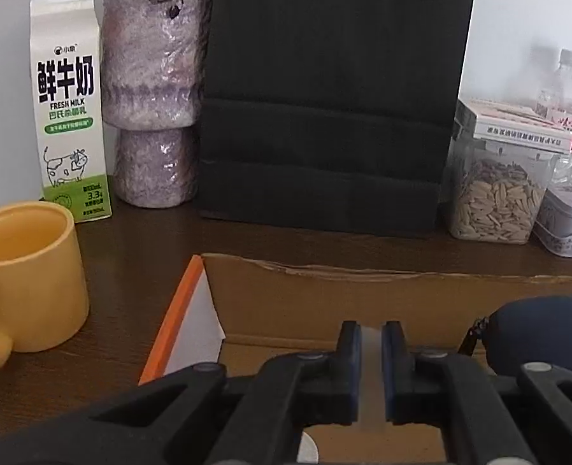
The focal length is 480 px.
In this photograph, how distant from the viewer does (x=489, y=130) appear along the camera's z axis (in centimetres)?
38.4

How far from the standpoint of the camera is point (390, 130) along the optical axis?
0.45 metres

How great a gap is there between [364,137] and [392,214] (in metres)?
0.09

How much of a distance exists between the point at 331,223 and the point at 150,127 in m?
0.22

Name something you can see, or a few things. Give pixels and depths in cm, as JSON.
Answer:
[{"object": "yellow mug", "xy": [22, 276], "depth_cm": 27.6}]

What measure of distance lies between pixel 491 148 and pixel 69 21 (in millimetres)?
438

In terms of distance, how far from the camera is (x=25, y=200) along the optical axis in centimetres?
65.8

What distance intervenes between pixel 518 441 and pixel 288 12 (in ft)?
1.43

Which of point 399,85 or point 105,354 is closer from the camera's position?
point 105,354

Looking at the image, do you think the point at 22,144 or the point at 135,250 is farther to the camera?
the point at 22,144

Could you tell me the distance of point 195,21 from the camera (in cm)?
44.4

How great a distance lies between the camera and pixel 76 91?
422 mm

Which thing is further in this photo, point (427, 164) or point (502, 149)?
point (427, 164)

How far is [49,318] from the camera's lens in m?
0.30

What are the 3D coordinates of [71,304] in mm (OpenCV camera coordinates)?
(-157, 52, 317)

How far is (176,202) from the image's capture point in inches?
20.87

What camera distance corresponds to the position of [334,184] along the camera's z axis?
1.593 feet

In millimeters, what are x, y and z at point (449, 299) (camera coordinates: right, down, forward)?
(110, 46, 307)
